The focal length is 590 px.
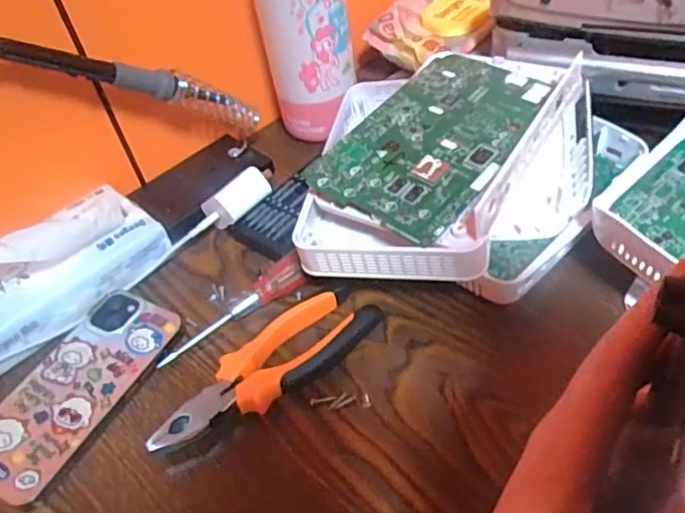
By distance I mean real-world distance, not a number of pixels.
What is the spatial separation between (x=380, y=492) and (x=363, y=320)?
0.349ft

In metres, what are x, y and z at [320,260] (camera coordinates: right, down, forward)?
(-0.014, 0.002, 0.371)

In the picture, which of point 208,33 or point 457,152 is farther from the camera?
point 208,33

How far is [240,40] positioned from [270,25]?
0.109 feet

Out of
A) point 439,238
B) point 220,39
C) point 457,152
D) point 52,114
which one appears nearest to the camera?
point 439,238

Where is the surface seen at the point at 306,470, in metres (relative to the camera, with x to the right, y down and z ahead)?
(-0.020, 0.120, 0.329)

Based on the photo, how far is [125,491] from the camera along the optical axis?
0.34m

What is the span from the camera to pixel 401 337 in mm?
381

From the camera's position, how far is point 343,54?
0.48 m

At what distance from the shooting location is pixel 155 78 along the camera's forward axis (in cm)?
42.9

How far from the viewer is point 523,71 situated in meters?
0.42

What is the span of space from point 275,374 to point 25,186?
0.24m

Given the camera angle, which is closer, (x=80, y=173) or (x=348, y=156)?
(x=348, y=156)

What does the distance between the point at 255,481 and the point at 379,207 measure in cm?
17.5

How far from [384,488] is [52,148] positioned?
340 millimetres

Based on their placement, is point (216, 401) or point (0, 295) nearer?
point (216, 401)

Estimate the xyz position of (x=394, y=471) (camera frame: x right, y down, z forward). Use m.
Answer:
(0.029, 0.118, 0.322)

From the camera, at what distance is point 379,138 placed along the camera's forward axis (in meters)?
0.40

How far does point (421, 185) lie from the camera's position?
36.7 centimetres

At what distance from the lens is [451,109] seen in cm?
40.6

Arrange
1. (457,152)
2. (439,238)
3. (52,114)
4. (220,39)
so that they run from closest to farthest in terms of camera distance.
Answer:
(439,238), (457,152), (52,114), (220,39)

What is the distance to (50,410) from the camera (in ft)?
1.20

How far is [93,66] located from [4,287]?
6.29 inches
